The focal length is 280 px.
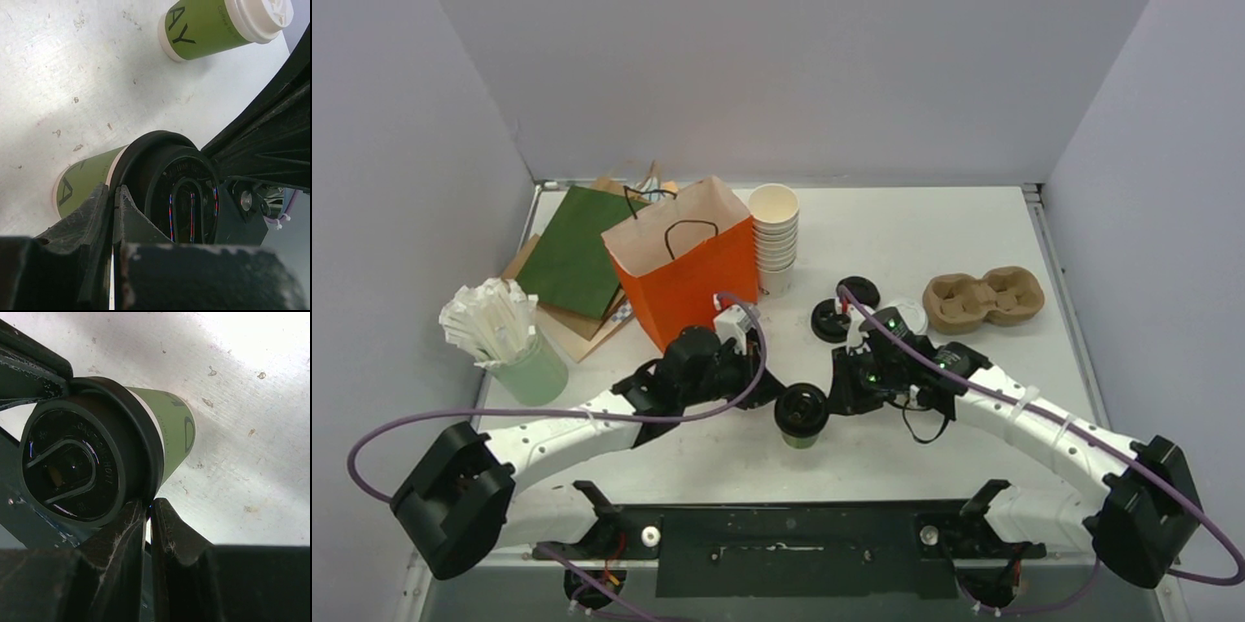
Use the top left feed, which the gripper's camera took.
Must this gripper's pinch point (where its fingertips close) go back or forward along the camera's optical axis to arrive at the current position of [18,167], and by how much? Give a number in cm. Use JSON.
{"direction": "forward", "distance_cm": 6.8}

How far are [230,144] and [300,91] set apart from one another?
50 mm

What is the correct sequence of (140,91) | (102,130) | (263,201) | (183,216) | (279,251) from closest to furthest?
1. (183,216)
2. (102,130)
3. (140,91)
4. (263,201)
5. (279,251)

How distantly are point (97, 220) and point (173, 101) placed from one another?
0.897 ft

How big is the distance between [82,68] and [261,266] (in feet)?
0.86

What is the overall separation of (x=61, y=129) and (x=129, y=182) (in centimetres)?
12.1

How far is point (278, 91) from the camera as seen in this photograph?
6.49 inches

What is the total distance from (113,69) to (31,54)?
86 mm

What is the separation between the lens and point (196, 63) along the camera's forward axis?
1.258ft

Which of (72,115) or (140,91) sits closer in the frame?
(72,115)

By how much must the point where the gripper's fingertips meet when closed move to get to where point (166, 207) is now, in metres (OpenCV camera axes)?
(0.029, 0.010, 0.010)

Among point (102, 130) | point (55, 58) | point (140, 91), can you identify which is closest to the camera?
point (55, 58)

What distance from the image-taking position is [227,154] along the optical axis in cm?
17.9

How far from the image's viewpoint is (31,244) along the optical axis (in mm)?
37

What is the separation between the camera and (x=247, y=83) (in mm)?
473

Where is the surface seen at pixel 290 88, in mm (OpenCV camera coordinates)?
(73, -36, 161)

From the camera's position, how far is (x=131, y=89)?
303 mm

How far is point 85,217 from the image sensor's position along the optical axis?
9.3cm

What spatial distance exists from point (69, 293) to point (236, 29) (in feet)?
0.91

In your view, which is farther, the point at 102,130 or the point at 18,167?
the point at 102,130

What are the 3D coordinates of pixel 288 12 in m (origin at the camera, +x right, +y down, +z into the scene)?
(0.128, -0.138, 0.286)

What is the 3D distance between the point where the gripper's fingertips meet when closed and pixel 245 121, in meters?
0.09

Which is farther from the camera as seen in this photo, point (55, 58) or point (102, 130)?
point (102, 130)

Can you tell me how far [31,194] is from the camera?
0.727 feet

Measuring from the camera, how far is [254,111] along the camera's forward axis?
0.570 feet

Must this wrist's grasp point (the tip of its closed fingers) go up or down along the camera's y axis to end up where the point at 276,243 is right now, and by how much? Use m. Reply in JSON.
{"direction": "down", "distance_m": 0.134}

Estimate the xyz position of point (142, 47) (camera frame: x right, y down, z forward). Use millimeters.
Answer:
(-15, -122, 318)
